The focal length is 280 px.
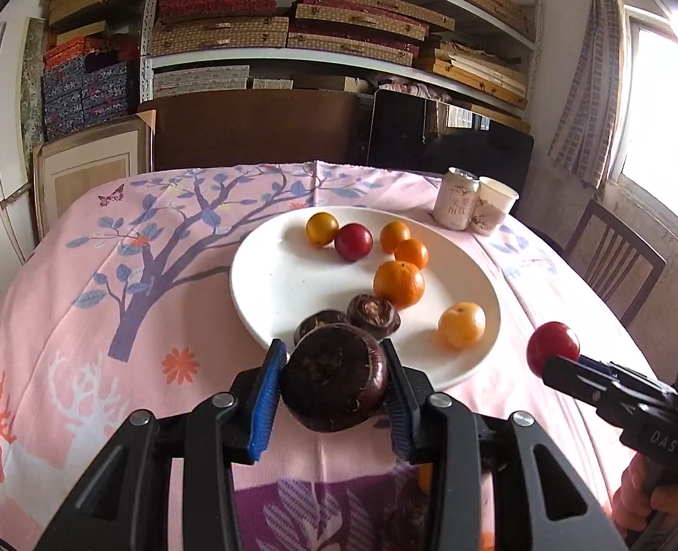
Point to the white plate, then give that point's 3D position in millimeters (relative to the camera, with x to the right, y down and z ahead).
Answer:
(275,287), at (-59, 11, 258)

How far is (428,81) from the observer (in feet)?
3.296

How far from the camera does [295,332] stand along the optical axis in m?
0.203

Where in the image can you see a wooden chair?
(615, 260)

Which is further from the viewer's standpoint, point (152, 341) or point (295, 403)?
point (152, 341)

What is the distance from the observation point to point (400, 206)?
0.462 m

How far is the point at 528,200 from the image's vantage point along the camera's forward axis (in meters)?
1.347

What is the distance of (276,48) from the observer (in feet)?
2.590

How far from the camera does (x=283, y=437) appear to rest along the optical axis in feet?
0.524

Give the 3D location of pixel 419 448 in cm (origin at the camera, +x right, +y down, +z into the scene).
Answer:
(2.2, 4.5, 6.2)

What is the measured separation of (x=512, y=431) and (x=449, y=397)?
0.024 meters

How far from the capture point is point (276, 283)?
0.263 metres

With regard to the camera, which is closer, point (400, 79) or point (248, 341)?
point (248, 341)

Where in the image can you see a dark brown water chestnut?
(334, 376)

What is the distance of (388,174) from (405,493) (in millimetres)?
569

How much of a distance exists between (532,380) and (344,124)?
109.1 cm

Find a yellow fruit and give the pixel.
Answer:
(462,325)

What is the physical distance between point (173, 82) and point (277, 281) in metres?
1.084

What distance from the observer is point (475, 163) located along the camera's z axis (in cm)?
117.4

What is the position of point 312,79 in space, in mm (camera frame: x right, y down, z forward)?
(-109, -849, 1013)

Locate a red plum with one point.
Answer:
[354, 241]

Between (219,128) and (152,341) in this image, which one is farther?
(219,128)
